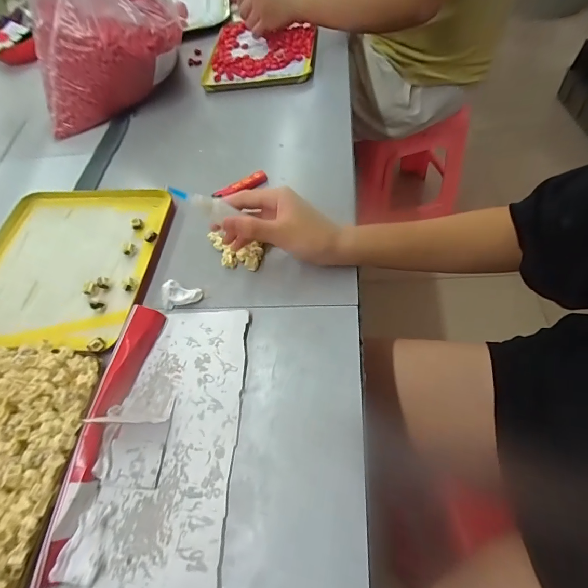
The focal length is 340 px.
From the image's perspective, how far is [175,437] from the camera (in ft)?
1.034

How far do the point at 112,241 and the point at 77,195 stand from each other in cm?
10.4

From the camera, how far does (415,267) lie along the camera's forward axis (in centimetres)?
38.7

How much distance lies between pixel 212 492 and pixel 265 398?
0.286 feet

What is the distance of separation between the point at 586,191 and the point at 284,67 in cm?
51.1

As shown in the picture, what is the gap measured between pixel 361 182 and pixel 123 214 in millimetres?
714

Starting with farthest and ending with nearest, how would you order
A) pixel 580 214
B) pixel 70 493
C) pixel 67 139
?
1. pixel 67 139
2. pixel 580 214
3. pixel 70 493

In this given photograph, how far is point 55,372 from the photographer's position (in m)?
0.337

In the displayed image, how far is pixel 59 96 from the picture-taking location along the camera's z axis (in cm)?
55.6

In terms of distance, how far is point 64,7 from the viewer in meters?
0.478

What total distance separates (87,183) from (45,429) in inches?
16.95

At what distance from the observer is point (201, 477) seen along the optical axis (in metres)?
0.295

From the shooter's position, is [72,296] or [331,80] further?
[331,80]

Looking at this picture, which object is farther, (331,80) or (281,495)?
(331,80)

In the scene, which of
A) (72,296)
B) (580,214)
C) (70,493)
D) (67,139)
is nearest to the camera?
(70,493)

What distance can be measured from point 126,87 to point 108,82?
25 millimetres

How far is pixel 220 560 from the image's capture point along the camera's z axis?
26.3 centimetres

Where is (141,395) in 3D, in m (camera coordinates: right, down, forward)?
(-0.150, 0.099, 0.339)

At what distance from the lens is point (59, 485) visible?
0.295 m

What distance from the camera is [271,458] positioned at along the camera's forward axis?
297 millimetres

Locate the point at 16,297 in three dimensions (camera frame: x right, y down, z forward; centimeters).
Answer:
(-34.5, 0.5, 43.0)

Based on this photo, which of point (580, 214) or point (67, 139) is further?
point (67, 139)

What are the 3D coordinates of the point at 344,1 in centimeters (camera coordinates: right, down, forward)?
(9.1, -52.8, 62.2)
